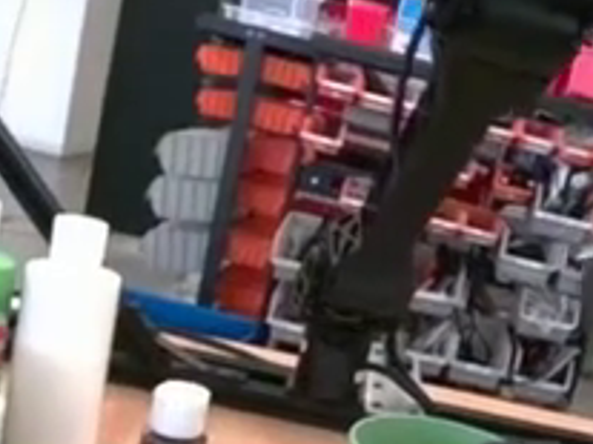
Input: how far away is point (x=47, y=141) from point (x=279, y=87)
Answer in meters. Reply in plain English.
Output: Between point (x=279, y=87) and point (x=47, y=141), the distance is 2.1 m.
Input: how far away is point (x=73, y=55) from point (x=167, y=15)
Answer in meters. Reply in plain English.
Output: Between point (x=167, y=15) and point (x=73, y=55), the distance is 0.7 m.
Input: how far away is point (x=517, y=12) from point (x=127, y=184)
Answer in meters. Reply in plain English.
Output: Between point (x=127, y=184) and point (x=517, y=12), the distance is 3.4 m.
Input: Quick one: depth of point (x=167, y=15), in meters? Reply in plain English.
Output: The range from the camera to point (x=167, y=15) is 3.9 m.
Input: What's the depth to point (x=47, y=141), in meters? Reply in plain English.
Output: From the lens, point (x=47, y=141) is about 4.4 m away.
